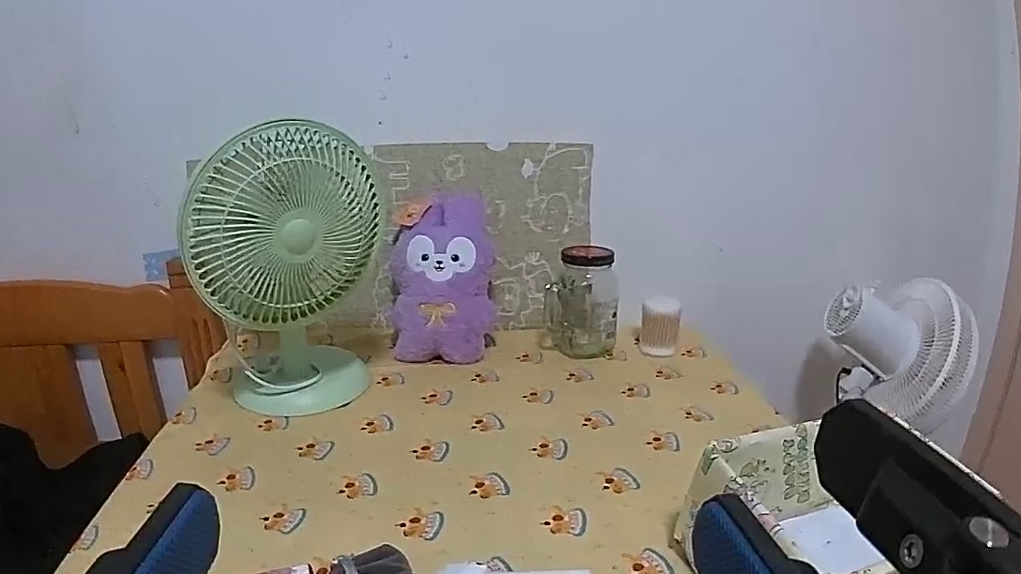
Q: Were the wrist camera rolled upside down about its lens axis, would the purple plush show up to the left or right of the white floor fan seen at (906, 340)?
A: Right.
Q: Sweeping your gaze from the left side of the picture, which of the green fan seen at (282, 261) or the purple plush would you notice earlier?
A: The green fan.
Q: Panning which way, left or right, would be sensible if you want the white floor fan seen at (906, 340) centred in the shot?
A: Right.
